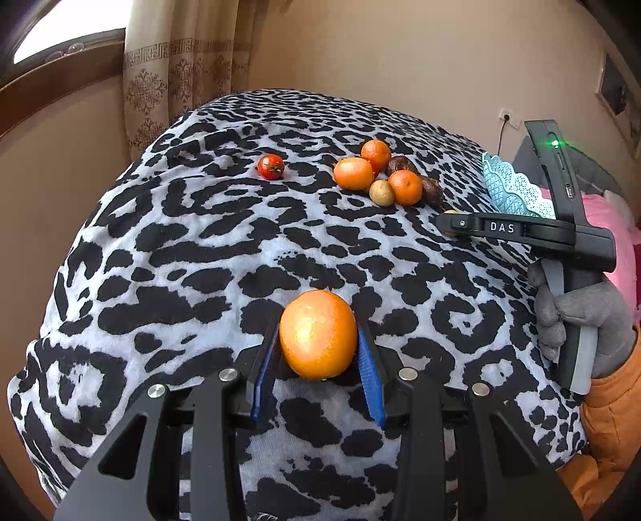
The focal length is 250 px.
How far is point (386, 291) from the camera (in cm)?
16.9
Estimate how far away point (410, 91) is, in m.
1.015
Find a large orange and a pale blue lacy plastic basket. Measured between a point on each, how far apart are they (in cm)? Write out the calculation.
Large orange: pixel (352, 172), depth ≈ 23.0 cm
Pale blue lacy plastic basket: pixel (513, 194), depth ≈ 24.8 cm
Difference in the image plane ≈ 23.2 cm
Depth difference = 24.8 - 23.0 = 1.8 cm
Distance = √(difference in the image plane² + depth difference²) = √(23.2² + 1.8²) = 23.3 cm
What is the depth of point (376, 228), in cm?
21.4
